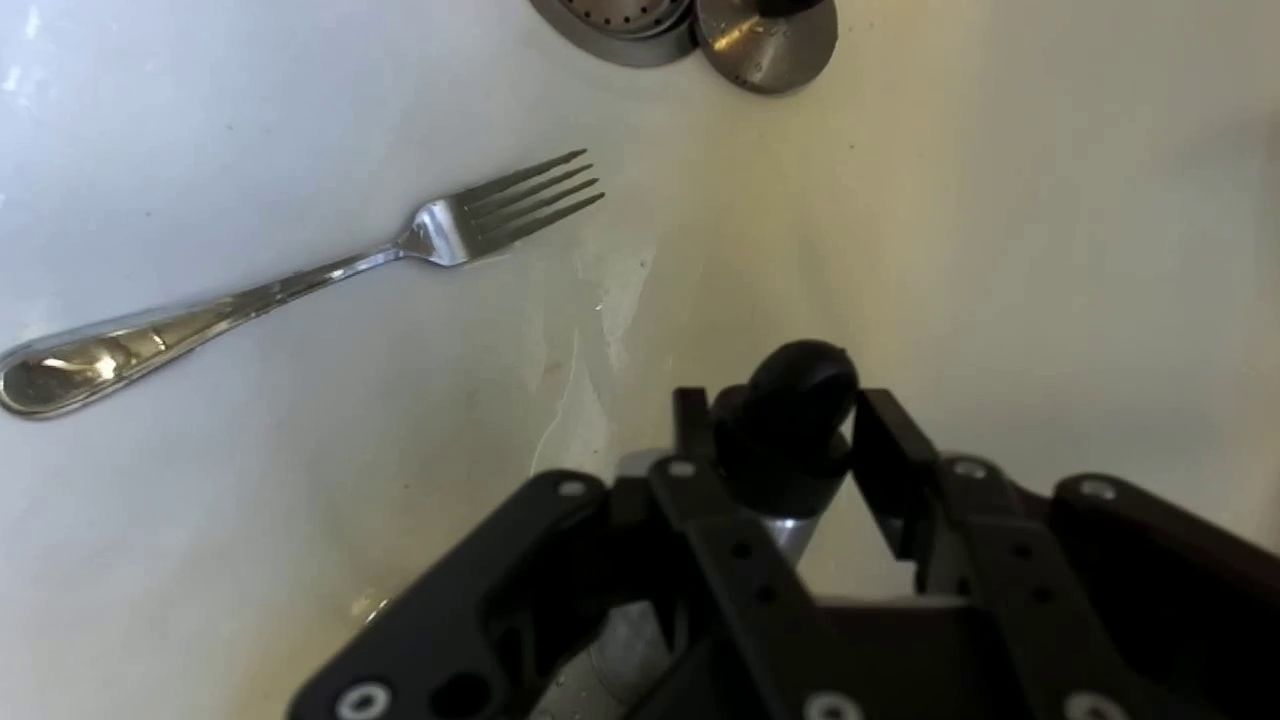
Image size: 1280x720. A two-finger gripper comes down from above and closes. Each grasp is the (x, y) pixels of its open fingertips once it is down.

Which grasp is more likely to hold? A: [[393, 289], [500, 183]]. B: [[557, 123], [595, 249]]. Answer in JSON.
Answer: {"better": "B", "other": "finger_hits_object"}

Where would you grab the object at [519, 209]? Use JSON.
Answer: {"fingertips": [[507, 120], [563, 275]]}

